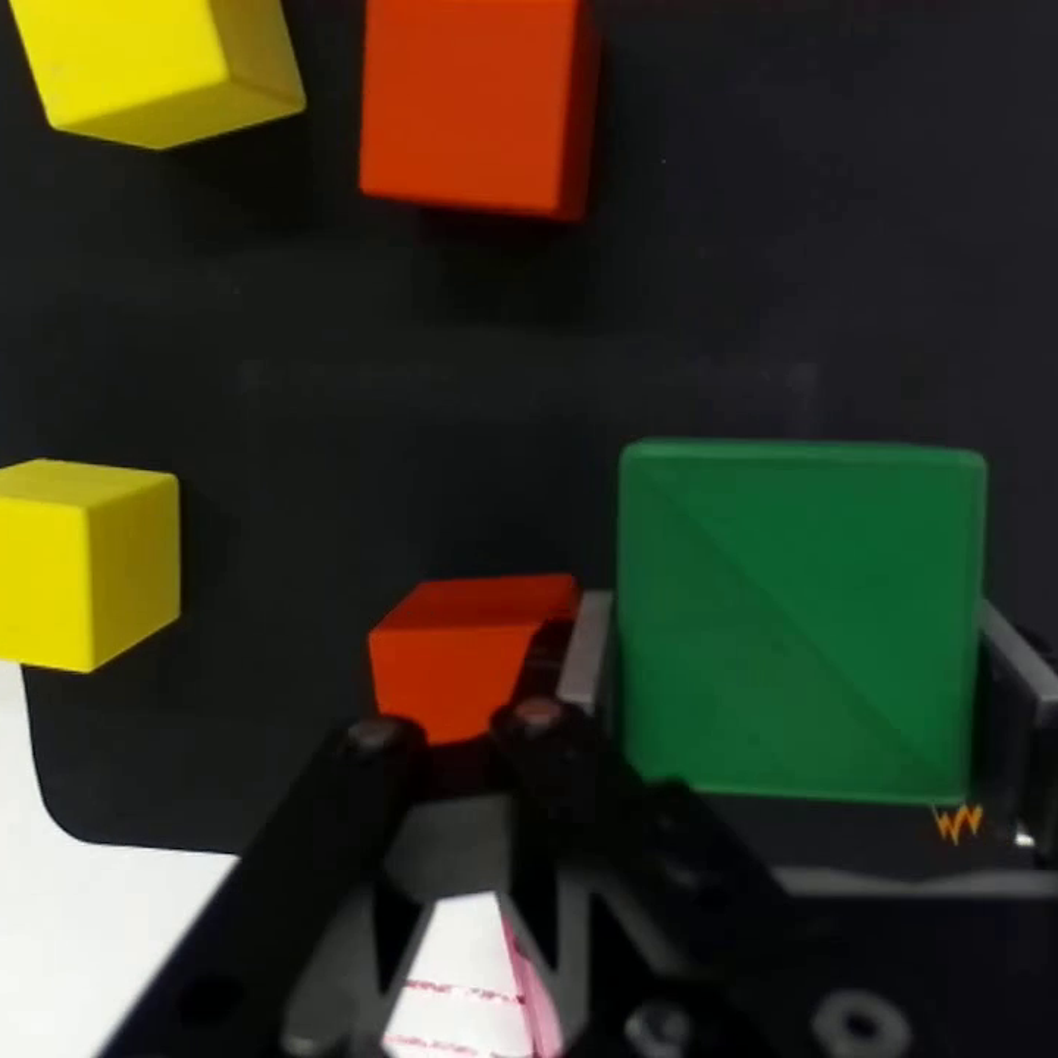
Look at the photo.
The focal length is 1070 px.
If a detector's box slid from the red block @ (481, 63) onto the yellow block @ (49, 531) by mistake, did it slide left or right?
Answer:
left
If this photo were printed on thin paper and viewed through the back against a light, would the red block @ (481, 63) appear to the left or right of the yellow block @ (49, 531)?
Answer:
left
